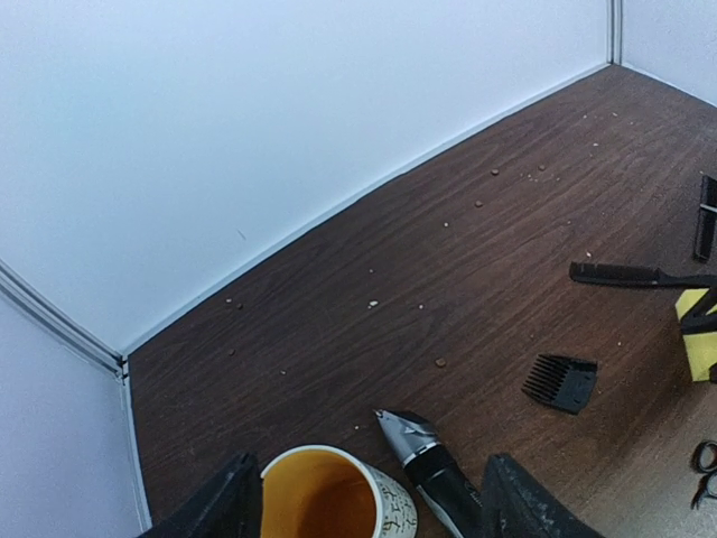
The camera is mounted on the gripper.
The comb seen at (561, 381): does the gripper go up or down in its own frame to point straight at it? Down
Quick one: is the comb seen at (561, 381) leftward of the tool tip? No
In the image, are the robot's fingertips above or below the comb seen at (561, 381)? Below
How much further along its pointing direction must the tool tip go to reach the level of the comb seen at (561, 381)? Approximately 17.6 cm
